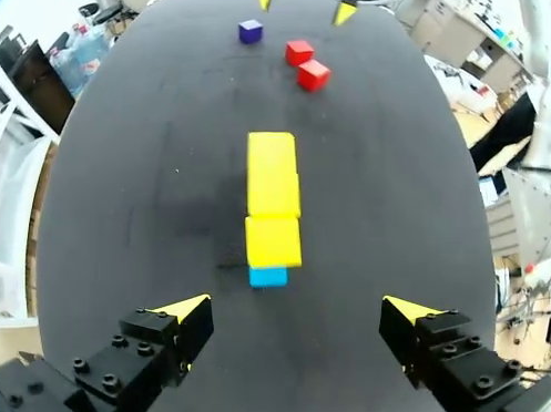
Input: When painting this scene from back to front, would the yellow cube at pixel column 271, row 237 be painted before the small red cube at pixel column 313, row 75?
Output: No
Input: A helper must lay a rope straight from the camera to one object. Which requires the shortest rope, the yellow cube at pixel column 271, row 237 or the purple cube at pixel column 248, row 29?
Output: The yellow cube
